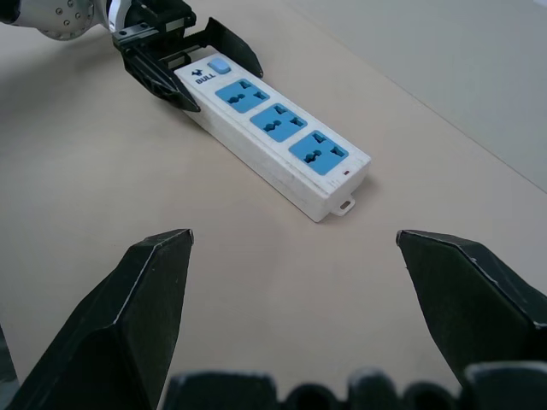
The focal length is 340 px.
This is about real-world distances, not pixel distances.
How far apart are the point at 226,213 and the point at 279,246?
46 mm

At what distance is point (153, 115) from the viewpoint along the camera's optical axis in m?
0.299

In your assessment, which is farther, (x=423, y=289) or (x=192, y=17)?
(x=192, y=17)

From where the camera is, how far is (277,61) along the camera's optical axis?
37.3 cm

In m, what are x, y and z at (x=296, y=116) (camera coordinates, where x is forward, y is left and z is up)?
(0.271, -0.022, 0.070)

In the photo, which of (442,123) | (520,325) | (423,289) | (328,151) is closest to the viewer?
(520,325)

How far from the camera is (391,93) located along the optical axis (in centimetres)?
36.4

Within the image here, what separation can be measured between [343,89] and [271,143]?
0.497ft

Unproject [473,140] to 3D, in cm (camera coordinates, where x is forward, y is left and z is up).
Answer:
(33.5, -20.4, 6.3)

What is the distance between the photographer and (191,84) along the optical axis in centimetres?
27.8

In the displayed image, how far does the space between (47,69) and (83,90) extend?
1.96 inches

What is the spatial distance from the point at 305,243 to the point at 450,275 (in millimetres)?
166

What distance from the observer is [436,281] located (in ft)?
0.271

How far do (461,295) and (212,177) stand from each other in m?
0.217

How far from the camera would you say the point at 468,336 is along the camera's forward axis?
0.232 ft

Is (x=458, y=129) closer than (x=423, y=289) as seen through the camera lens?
No

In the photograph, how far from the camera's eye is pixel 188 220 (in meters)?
0.240

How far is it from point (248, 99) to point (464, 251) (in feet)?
0.761

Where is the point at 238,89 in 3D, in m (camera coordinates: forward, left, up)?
(0.283, 0.026, 0.096)

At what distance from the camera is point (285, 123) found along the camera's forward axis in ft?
0.870

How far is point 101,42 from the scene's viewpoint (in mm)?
357

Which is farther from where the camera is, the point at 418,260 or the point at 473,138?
the point at 473,138

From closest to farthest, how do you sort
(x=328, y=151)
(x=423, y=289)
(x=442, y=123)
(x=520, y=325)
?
(x=520, y=325)
(x=423, y=289)
(x=328, y=151)
(x=442, y=123)
